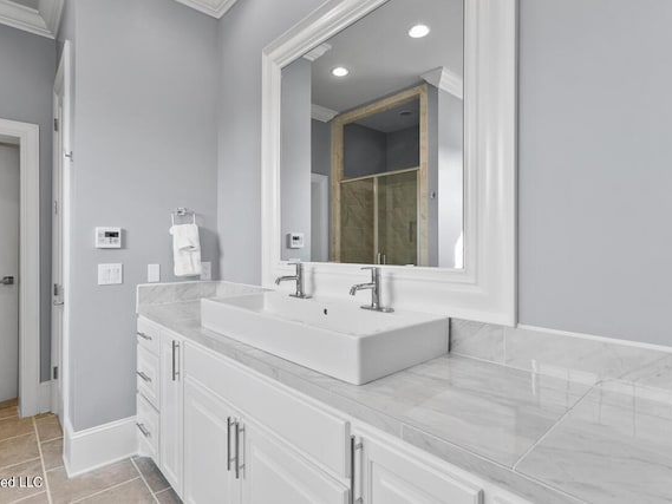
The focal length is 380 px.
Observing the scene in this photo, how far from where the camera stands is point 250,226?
216 cm

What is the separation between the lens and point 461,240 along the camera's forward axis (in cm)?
123

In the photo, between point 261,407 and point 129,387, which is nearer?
point 261,407

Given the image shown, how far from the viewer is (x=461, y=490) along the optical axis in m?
0.67

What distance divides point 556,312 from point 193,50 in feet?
7.98

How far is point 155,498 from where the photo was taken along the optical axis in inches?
67.6

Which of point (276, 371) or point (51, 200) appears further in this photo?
point (51, 200)

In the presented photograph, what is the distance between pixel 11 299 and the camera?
263cm

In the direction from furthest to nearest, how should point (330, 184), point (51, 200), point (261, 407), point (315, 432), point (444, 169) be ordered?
point (51, 200), point (330, 184), point (444, 169), point (261, 407), point (315, 432)

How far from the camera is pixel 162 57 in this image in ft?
7.18

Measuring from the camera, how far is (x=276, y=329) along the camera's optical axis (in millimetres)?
1137

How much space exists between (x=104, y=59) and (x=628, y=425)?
8.39 feet

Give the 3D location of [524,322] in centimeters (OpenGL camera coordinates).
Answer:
(53, -20, -109)

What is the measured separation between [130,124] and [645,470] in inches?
95.2

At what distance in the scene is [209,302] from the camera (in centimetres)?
150

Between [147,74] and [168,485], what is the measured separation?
7.25 feet

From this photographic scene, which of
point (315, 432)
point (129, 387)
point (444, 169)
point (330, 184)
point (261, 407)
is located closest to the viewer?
point (315, 432)

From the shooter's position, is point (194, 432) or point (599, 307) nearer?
point (599, 307)

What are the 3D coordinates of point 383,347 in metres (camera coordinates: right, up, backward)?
(0.12, -0.24, -0.97)

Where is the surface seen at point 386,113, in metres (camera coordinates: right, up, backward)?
(0.20, 0.55, -1.51)

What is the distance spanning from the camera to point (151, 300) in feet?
6.96

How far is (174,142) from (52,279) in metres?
1.37

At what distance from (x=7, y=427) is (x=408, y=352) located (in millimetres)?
2737
